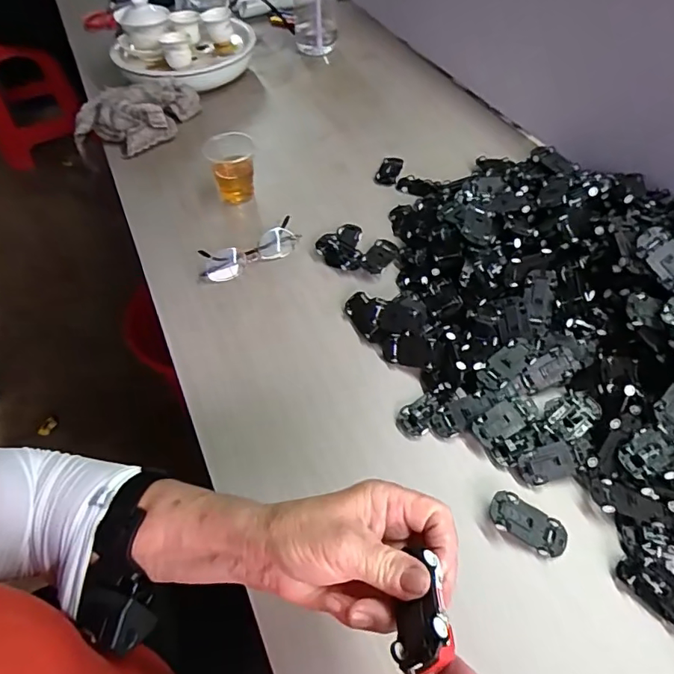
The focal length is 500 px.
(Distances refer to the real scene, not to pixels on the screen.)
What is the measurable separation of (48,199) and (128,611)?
5.851 ft

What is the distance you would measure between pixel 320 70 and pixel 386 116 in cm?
18.9

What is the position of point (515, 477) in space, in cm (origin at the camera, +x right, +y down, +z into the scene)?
(15.9, 12.4, 44.5)

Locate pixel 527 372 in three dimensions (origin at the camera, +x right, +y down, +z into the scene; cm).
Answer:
(18.6, 3.5, 49.3)

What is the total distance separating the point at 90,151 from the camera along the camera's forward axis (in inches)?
32.54

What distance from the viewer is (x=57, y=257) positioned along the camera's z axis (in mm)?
1561

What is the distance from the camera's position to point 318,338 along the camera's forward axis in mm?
554

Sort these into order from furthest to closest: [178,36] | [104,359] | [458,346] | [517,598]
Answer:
[104,359] → [178,36] → [458,346] → [517,598]

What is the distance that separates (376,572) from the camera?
0.898 feet

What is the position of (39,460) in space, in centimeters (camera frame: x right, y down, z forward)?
(-22.4, 9.3, 37.8)

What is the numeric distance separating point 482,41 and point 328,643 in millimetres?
1330

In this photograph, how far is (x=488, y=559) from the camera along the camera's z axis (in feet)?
1.339

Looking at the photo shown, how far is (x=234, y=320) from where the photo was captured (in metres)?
0.569

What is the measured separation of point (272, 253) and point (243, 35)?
486 millimetres

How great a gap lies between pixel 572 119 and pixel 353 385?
1.231 meters

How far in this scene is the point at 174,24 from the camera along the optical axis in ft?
2.728

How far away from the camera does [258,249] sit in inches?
24.82

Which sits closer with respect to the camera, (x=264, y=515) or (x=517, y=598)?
(x=264, y=515)

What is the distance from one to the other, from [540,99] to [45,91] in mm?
1552

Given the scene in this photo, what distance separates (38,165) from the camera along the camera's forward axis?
71.79 inches

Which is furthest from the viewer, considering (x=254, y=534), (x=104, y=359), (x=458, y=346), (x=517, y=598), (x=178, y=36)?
(x=104, y=359)

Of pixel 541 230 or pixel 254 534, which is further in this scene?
pixel 541 230

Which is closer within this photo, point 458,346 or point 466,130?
point 458,346
